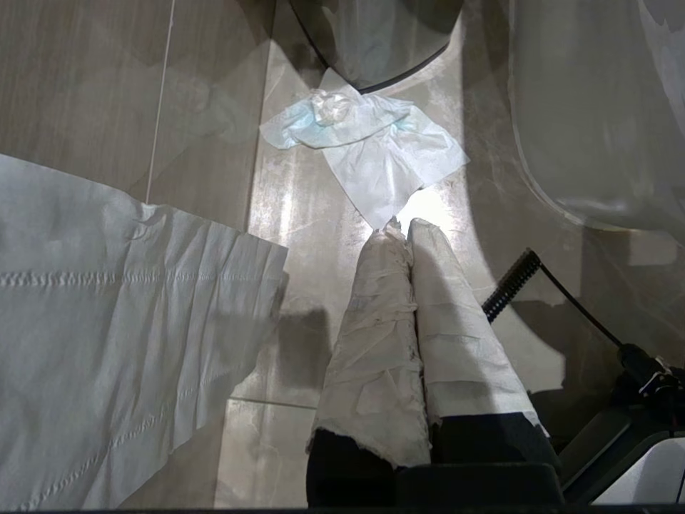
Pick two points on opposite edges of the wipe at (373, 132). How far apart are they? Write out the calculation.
Physical span ≈ 13.5 cm
Opposite edges: (337, 177), (399, 100)
Span in the image = sqrt((399 - 337)^2 + (177 - 100)^2) = 99 px
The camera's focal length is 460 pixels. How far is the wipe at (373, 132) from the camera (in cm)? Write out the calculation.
Depth = focal length * physical span / span in the image = 460 * 13.5 / 99 = 62.7 cm
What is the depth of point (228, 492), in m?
0.64
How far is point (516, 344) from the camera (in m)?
0.62
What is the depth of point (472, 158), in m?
0.64
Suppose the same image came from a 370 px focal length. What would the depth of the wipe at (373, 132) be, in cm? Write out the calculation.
Depth = focal length * physical span / span in the image = 370 * 13.5 / 99 = 50.5 cm
